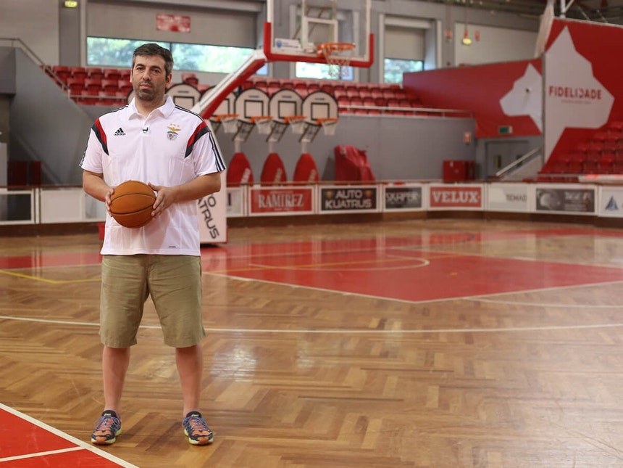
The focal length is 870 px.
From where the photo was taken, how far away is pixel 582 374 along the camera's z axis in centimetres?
544

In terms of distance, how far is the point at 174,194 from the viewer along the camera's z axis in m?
3.88

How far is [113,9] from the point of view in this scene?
85.9 feet

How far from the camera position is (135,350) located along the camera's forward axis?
614cm

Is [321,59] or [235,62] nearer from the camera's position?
[321,59]

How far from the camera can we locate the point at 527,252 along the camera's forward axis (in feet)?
45.4

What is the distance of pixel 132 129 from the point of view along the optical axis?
13.0 feet

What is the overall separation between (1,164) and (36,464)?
15.8 m

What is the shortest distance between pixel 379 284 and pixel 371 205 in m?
12.4

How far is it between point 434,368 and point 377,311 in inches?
92.8

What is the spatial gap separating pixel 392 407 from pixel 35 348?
289 centimetres

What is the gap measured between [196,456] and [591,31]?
24702 millimetres

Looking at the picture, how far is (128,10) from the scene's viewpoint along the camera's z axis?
26.5 meters

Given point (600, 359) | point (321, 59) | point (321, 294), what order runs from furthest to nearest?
point (321, 59) → point (321, 294) → point (600, 359)

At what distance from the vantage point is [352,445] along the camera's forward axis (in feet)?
13.1

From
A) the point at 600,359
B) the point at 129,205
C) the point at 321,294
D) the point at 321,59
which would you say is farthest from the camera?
the point at 321,59

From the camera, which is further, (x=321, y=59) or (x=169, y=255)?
(x=321, y=59)

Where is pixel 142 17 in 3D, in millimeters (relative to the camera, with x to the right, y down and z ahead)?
(-5218, -6659, 26703)

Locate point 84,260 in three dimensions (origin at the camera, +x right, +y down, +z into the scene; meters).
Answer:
(-3.31, 0.38, 12.63)

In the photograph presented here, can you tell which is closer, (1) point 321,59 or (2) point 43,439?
(2) point 43,439

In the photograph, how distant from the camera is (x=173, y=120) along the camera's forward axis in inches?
158

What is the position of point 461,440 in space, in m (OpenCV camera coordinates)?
(0.71, 0.97, 4.07)

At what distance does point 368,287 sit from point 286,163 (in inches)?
578
